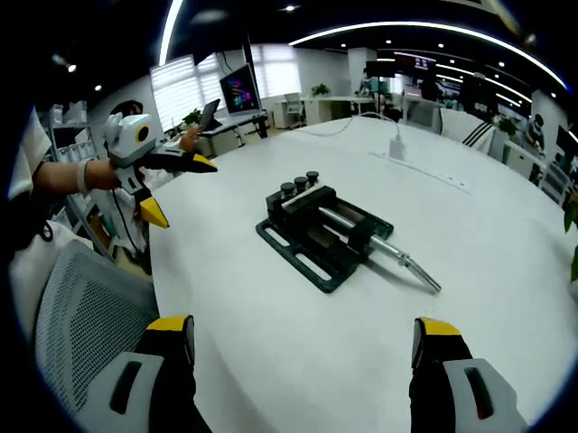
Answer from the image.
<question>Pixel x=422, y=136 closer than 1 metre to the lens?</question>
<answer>Yes</answer>
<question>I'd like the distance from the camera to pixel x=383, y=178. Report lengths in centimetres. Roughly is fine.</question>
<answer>Approximately 37 centimetres</answer>
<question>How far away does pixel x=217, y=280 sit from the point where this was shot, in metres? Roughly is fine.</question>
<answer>Approximately 0.22 metres</answer>
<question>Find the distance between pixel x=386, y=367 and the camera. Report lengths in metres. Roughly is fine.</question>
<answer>Approximately 0.12 metres</answer>
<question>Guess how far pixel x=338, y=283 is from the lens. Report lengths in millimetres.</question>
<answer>Approximately 192 millimetres</answer>
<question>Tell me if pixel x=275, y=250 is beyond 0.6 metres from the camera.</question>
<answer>No</answer>
